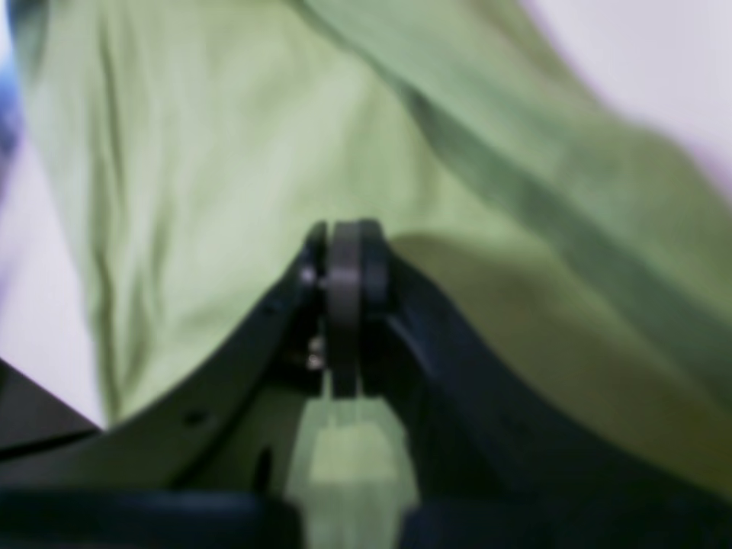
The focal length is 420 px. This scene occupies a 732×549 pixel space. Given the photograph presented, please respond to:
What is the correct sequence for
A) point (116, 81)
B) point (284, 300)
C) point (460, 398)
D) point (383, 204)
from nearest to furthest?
point (460, 398), point (284, 300), point (383, 204), point (116, 81)

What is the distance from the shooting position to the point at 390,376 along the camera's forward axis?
88 millimetres

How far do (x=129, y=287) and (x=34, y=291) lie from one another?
0.08 meters

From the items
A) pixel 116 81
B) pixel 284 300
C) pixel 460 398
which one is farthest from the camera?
pixel 116 81

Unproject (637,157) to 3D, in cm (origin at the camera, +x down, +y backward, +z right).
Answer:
(-3.0, -10.9, 6.9)

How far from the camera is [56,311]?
8.35 inches

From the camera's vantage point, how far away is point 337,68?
149 mm

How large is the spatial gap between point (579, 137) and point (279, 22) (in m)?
0.12

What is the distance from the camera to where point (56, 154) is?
221mm

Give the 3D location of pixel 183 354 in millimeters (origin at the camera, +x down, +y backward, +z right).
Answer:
(34, -175, -78)

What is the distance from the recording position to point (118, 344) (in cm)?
19.2

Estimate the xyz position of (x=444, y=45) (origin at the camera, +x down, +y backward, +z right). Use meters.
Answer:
(-0.071, -0.131, 0.024)

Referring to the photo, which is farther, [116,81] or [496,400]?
[116,81]

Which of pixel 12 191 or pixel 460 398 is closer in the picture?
pixel 460 398

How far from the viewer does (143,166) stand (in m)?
0.19

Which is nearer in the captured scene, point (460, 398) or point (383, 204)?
point (460, 398)

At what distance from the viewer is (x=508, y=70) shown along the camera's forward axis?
4.82 inches

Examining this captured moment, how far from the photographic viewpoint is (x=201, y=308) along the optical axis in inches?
6.74

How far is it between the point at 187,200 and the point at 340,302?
12.1 centimetres

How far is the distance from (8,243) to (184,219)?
0.474 feet

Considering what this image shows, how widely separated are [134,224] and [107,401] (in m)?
0.09

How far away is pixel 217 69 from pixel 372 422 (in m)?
0.15

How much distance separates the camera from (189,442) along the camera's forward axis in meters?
0.05
